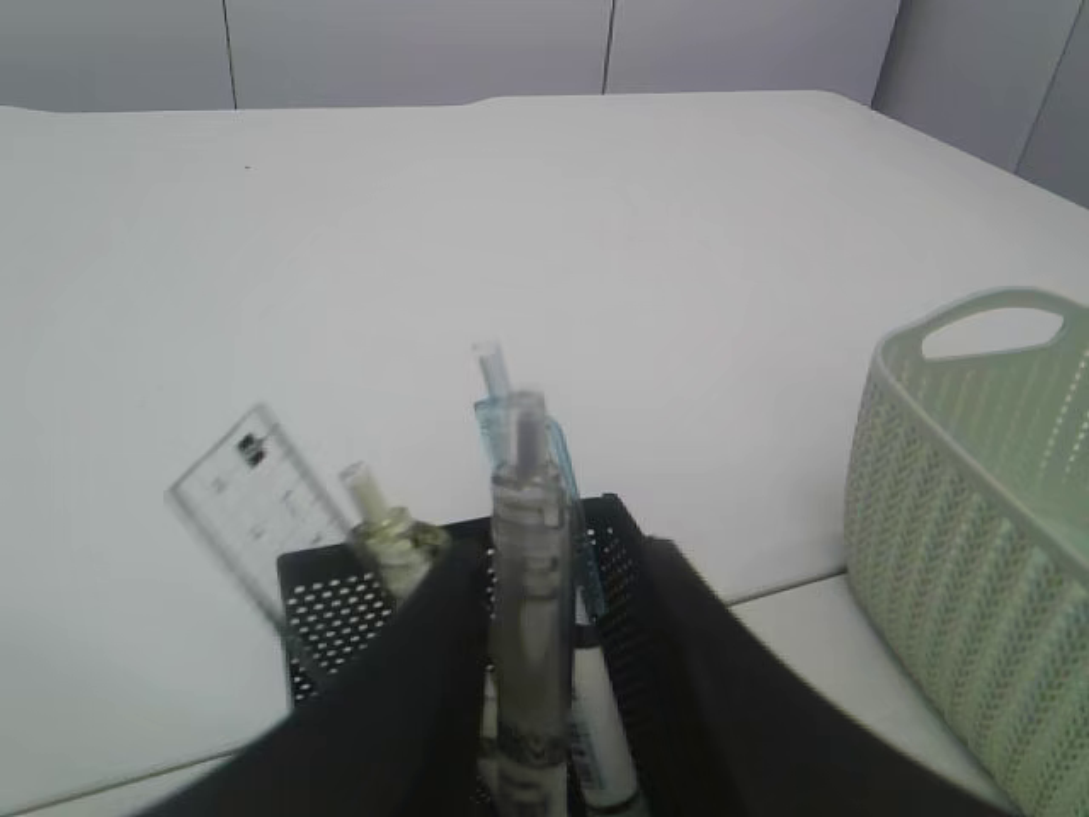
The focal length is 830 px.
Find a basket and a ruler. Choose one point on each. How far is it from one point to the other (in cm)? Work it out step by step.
Basket: at (979, 513), depth: about 22.7 cm
Ruler: at (257, 513), depth: about 13.5 cm
Offset across the image: about 16.3 cm
Depth offset = 22.7 - 13.5 = 9.2 cm
Total distance = sqrt(offset across the image^2 + depth offset^2) = sqrt(16.3^2 + 9.2^2) = 18.7 cm
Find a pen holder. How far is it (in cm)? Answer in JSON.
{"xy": [342, 622], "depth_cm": 15.3}
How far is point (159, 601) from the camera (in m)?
0.274
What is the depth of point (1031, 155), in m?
0.976
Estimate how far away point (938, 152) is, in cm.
76.6
